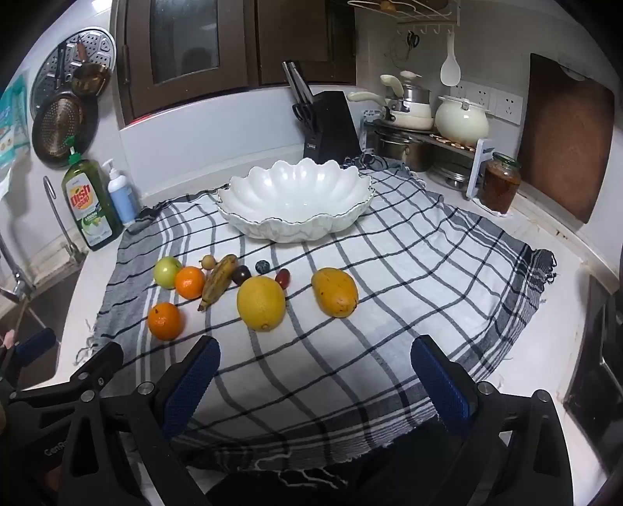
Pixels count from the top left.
> Is the surface at (x=464, y=273) nearer to the point the photo was taken from than the surface at (x=127, y=341)?
(A) No
(B) Yes
A
> Which one's further back, the surface at (x=176, y=396) or the surface at (x=367, y=239)?
(A) the surface at (x=367, y=239)
(B) the surface at (x=176, y=396)
A
> How far is the surface at (x=502, y=169) to the surface at (x=367, y=239)?
(A) 26.8in
(B) 16.1in
B
